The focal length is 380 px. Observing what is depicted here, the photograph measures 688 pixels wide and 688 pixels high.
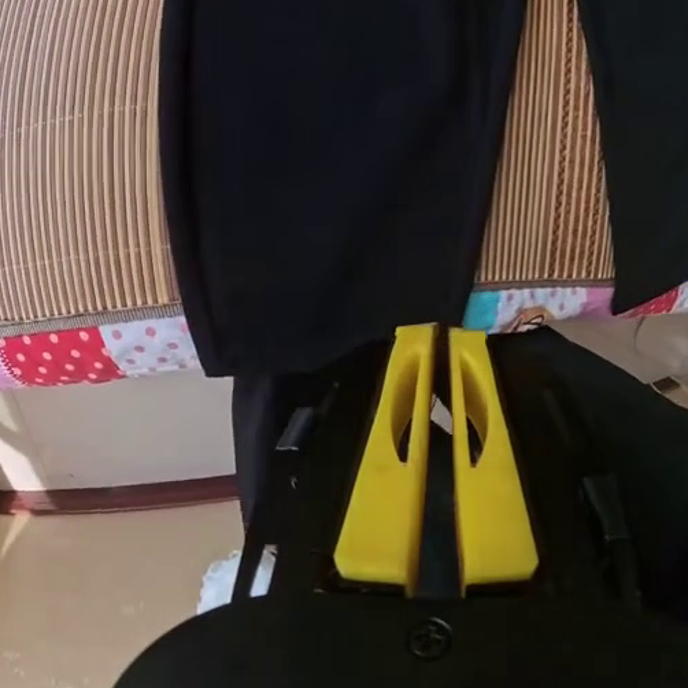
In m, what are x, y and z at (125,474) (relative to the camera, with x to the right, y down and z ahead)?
(-0.670, 0.377, 1.048)

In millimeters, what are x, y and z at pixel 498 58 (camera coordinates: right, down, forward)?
(109, -232, 240)

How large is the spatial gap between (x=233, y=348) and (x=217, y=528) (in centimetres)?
88.2

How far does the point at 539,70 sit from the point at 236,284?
312 millimetres

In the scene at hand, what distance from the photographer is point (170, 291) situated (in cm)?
27.5

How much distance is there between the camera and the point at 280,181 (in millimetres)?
255

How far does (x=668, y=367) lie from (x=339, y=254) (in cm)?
195.3

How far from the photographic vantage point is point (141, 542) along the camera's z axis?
91.6 cm

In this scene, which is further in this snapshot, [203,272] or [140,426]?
[140,426]

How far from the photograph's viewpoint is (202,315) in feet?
0.92

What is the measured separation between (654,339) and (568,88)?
5.249 feet

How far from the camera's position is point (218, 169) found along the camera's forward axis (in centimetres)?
24.5

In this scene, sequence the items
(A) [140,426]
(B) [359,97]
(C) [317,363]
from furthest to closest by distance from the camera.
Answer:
(A) [140,426], (C) [317,363], (B) [359,97]

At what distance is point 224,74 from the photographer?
21.9 centimetres

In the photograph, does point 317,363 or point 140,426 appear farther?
point 140,426

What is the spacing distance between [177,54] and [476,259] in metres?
0.28

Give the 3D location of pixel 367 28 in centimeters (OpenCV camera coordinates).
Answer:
(0.2, -22.0, 21.8)

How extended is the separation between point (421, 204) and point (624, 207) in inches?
9.70

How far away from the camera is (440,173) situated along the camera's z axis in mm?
272

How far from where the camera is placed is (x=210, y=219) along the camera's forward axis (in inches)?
10.14

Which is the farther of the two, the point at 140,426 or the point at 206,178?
the point at 140,426

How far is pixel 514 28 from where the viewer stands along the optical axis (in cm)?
22.9

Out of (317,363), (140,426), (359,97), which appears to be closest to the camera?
(359,97)
